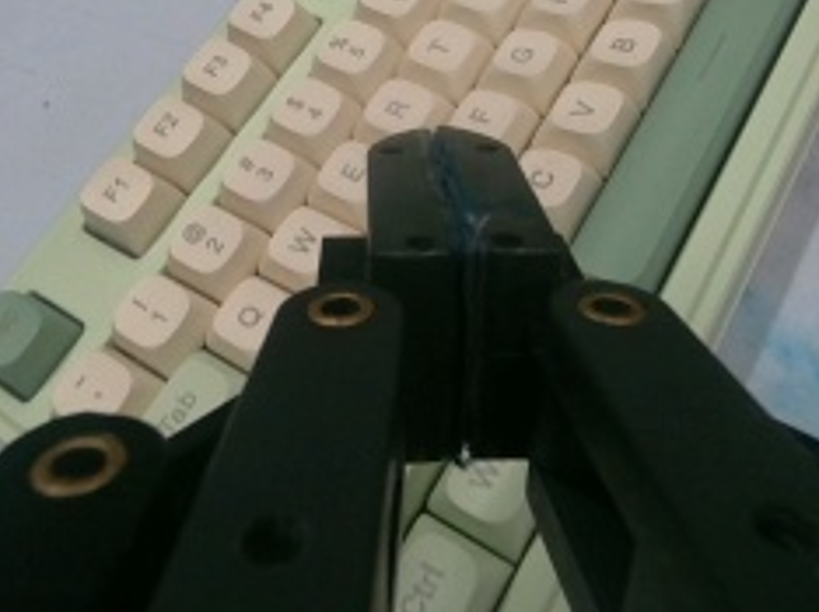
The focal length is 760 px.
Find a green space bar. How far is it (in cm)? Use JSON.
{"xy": [642, 215], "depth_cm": 14.4}
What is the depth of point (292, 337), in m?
0.075
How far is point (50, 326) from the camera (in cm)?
16.0
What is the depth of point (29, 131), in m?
0.250
